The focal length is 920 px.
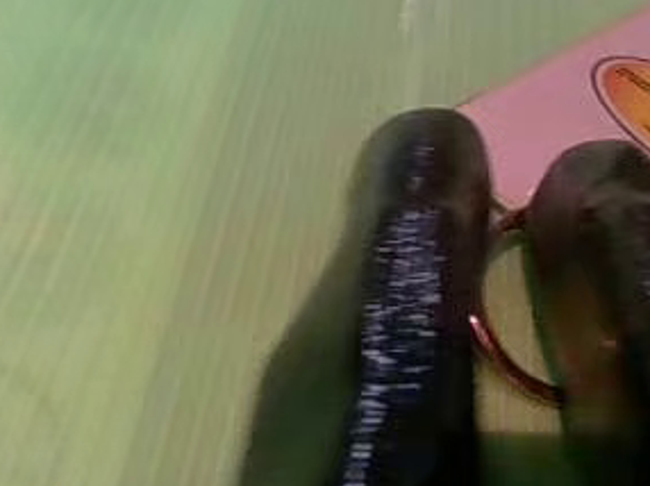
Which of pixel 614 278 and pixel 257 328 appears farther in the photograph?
pixel 257 328

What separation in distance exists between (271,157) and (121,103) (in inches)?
0.87

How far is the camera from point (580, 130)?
12.1cm

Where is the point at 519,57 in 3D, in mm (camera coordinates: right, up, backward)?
(30, 28, -136)

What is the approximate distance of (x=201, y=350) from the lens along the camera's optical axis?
98mm

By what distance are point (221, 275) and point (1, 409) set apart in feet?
0.081

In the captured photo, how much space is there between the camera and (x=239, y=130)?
0.119 m

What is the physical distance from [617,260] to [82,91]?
0.076 meters

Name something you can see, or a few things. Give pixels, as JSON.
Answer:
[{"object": "key ring", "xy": [507, 319]}]

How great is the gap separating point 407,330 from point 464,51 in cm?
7.4

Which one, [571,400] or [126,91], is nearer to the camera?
[571,400]

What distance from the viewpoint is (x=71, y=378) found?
0.317 feet

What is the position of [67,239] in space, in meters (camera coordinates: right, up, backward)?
(-0.028, 0.001, -0.107)

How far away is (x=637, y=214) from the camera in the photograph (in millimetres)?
84

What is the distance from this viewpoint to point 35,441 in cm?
9.2

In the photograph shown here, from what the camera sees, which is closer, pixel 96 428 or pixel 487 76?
pixel 96 428

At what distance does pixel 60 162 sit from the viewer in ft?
0.378

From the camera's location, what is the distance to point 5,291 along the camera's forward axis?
4.05 inches
